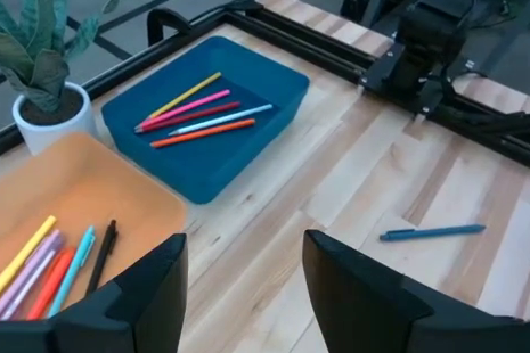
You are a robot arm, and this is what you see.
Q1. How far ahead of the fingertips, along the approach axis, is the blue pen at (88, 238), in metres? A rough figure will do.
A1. Approx. 0.28 m.

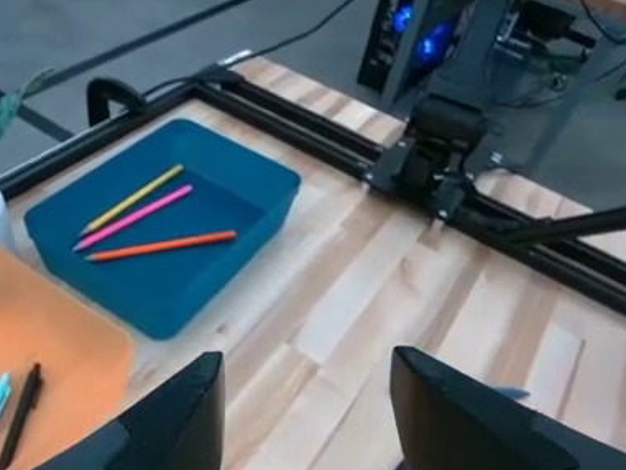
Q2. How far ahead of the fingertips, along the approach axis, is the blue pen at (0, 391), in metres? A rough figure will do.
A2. Approx. 0.29 m.

